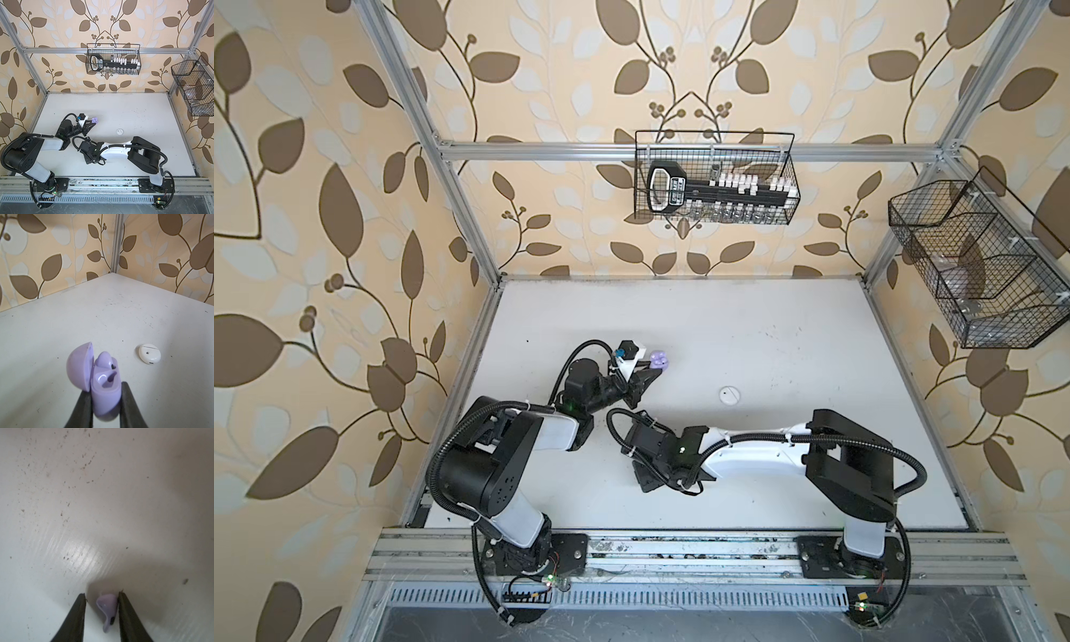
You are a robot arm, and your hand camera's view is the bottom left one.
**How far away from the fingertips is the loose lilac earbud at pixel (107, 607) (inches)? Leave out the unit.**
0.3

